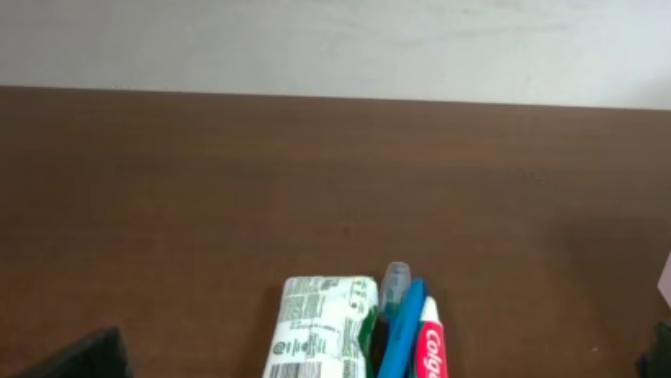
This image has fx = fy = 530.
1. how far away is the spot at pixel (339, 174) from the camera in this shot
481 mm
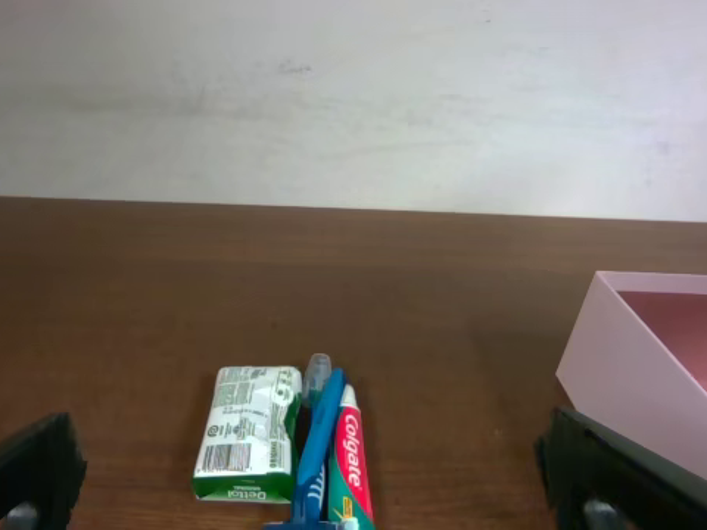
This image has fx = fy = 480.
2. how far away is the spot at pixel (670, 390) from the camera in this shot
258 mm
